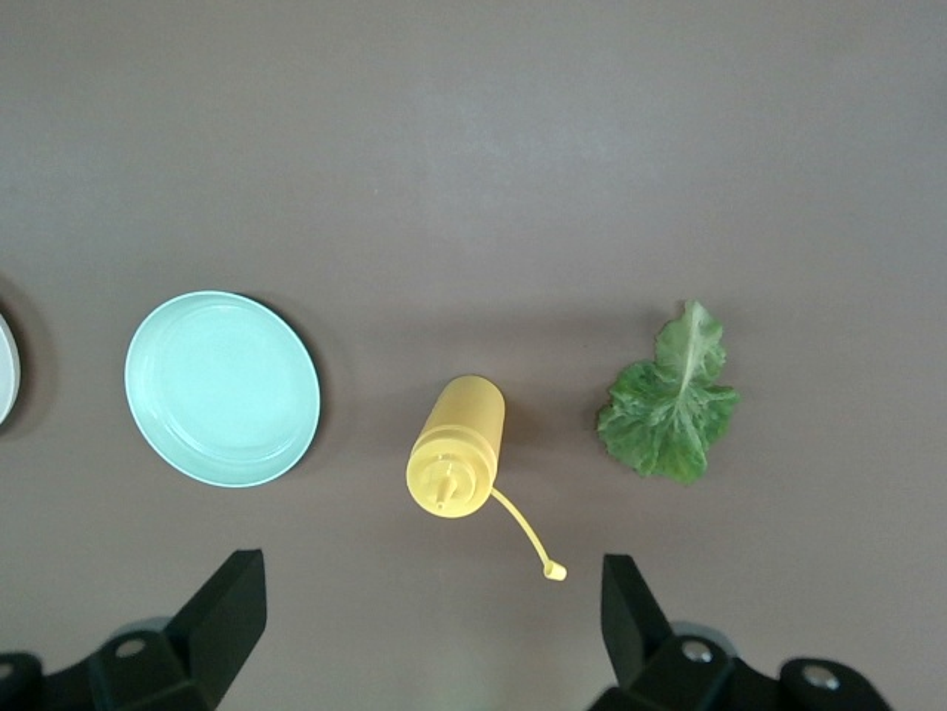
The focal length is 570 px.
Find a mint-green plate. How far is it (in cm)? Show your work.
Location: (222, 384)
Opposite edges: (149, 315), (296, 463)
Apparent size = sqrt((296 - 149)**2 + (463 - 315)**2) = 209 px
True size ~ 19.9 cm
Distance = focal length * true size / apparent size = 570 * 19.9 / 209 = 54.3 cm
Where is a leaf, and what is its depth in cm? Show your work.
Location: (666, 415)
Opposite edges: (633, 467), (721, 330)
Apparent size = sqrt((721 - 633)**2 + (467 - 330)**2) = 163 px
True size ~ 15.1 cm
Distance = focal length * true size / apparent size = 570 * 15.1 / 163 = 52.8 cm
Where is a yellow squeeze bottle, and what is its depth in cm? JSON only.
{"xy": [455, 455], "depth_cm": 39.4}
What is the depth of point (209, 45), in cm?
50.8
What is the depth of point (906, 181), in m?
0.477
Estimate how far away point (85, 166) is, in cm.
54.4
